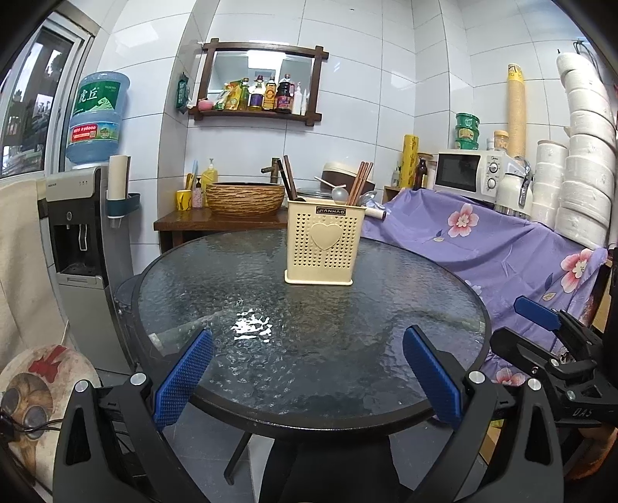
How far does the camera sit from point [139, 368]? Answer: Estimated at 88.0 cm.
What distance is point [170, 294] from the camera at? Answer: I'd estimate 36.3 cm.
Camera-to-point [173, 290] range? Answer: I'd estimate 37.5 cm.
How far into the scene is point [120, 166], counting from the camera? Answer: About 60.2 cm from the camera.
